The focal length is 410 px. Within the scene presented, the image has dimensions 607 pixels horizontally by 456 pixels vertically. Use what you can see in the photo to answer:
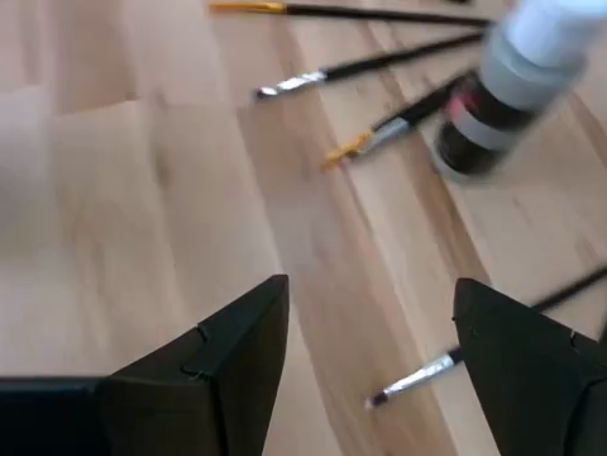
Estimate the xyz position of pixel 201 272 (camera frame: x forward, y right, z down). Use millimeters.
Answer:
(181, -43, 19)

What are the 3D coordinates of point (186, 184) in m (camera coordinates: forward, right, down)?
(0.197, -0.054, -0.020)

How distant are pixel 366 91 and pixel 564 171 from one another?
11.2 centimetres

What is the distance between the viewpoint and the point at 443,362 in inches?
6.49

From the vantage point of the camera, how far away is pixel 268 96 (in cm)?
21.5

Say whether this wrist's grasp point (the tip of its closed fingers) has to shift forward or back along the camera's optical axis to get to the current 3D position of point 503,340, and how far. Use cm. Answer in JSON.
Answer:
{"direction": "back", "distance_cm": 3.1}

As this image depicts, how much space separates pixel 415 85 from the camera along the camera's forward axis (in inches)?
8.62

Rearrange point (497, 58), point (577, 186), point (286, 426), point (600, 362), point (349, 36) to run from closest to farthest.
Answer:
point (600, 362) < point (497, 58) < point (286, 426) < point (577, 186) < point (349, 36)

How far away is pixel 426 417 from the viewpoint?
0.521ft

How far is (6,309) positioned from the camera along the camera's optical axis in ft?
0.576

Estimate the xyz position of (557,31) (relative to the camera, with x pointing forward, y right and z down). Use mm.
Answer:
(114, 75, -58)

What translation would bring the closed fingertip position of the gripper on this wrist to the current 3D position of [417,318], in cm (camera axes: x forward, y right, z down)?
(6.5, 3.0, 1.9)

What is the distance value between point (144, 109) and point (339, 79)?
101 mm

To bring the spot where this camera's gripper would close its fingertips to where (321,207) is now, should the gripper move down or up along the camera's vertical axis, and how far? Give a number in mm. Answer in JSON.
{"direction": "up", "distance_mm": 30}

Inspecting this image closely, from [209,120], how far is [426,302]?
13.6 centimetres

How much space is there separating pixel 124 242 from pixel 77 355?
0.159 feet

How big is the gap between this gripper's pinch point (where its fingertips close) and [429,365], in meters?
0.076

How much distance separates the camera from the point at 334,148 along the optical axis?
0.670ft

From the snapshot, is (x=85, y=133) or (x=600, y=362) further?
(x=85, y=133)

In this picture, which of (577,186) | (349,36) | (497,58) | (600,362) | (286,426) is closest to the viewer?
(600,362)

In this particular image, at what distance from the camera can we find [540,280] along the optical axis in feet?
0.587

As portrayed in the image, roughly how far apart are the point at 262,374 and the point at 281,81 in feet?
0.576

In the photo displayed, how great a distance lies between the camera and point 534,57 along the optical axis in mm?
124

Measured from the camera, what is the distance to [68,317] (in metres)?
0.174

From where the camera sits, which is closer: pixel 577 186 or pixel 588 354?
pixel 588 354

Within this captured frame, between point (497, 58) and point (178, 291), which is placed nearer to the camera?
point (497, 58)

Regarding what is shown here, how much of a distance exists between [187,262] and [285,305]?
0.102 metres
